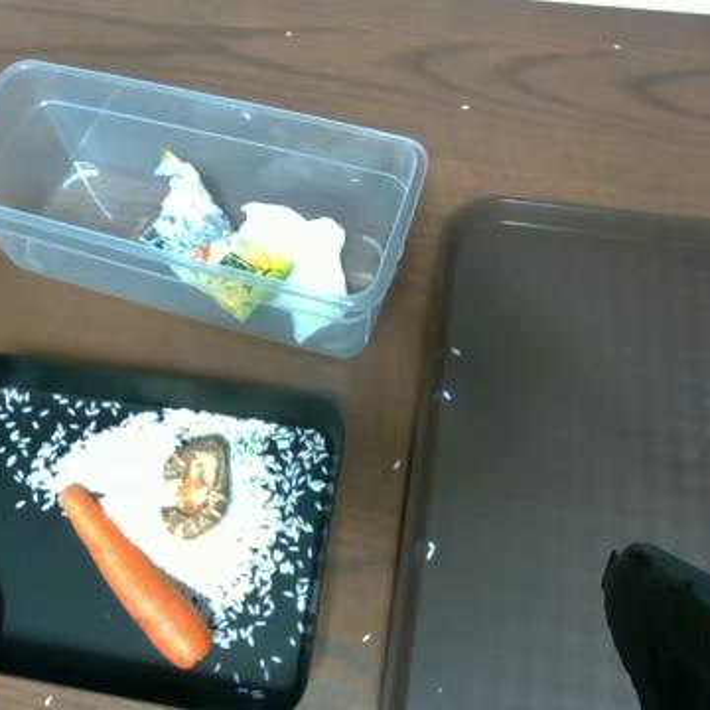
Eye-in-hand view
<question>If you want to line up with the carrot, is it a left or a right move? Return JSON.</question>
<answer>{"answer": "left"}</answer>
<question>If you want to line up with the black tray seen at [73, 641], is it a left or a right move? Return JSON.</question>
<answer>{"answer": "left"}</answer>
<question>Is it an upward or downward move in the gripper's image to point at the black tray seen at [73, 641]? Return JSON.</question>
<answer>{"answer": "down"}</answer>
